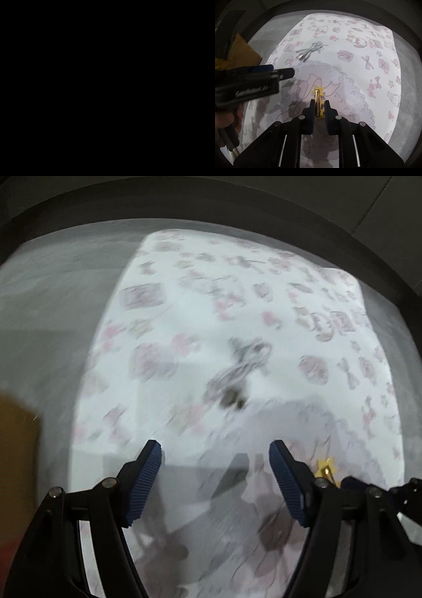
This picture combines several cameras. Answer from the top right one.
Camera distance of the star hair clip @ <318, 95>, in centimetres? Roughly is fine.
15 cm
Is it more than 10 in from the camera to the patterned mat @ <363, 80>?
no
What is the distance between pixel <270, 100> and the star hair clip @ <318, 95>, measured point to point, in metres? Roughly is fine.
0.13 m
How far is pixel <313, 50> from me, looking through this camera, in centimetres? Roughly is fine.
21 cm
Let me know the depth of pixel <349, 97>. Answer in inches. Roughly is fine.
6 in
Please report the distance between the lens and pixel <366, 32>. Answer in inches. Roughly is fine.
8 in
